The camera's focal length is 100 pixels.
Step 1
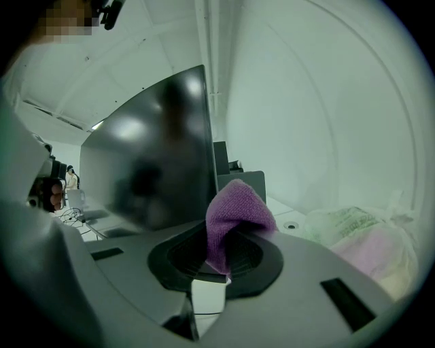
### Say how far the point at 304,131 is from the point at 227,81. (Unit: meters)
2.632

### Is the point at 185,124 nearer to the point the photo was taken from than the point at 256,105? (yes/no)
Yes

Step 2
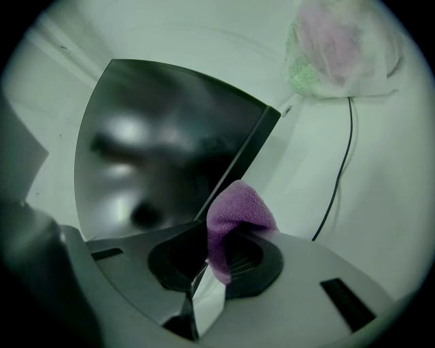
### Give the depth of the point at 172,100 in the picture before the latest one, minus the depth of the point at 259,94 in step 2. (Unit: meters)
-0.407

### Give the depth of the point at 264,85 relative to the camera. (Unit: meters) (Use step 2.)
0.471

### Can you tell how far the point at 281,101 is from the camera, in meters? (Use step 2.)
0.486

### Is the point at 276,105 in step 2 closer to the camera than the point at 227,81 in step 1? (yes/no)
Yes

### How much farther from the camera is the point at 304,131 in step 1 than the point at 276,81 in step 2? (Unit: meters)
0.062

